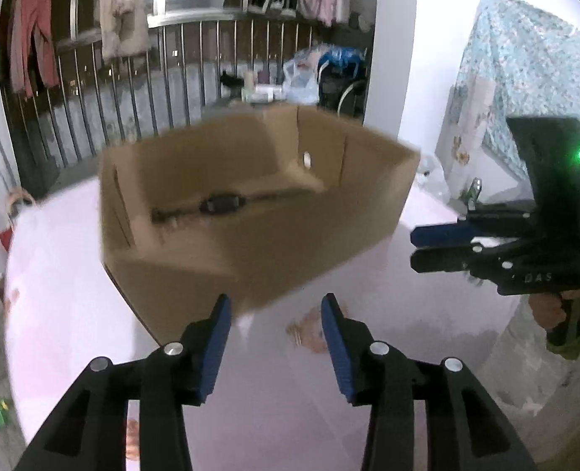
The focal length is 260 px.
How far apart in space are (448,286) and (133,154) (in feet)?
1.331

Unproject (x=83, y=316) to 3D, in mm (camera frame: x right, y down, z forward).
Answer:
(-220, 86, 200)

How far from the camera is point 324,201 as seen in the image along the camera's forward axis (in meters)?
0.176

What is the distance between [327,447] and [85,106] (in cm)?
238.9

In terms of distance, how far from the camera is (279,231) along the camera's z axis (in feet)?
0.557

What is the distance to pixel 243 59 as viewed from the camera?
181.7 cm

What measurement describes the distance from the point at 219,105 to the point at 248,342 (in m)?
1.223

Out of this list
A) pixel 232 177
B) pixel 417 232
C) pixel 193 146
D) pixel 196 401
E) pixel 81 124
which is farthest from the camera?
pixel 81 124

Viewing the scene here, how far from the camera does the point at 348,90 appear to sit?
148.2cm

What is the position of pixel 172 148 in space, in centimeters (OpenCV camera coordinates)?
(-14.8, -11.2, 28.9)

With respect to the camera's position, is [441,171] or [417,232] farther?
[441,171]

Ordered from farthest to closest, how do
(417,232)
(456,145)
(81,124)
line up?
1. (81,124)
2. (456,145)
3. (417,232)

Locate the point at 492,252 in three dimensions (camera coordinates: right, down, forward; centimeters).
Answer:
(12.4, 0.9, 12.0)

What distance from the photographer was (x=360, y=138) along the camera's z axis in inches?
11.73

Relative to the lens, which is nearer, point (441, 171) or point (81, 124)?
point (441, 171)

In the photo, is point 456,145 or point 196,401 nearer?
point 196,401

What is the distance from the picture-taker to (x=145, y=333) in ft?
0.653

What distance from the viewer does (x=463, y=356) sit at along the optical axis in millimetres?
188

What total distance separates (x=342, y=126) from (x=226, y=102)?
3.560 feet

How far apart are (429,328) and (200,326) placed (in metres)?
0.221

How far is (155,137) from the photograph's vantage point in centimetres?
26.8

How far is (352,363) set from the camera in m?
0.065

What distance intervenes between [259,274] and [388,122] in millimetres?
1353
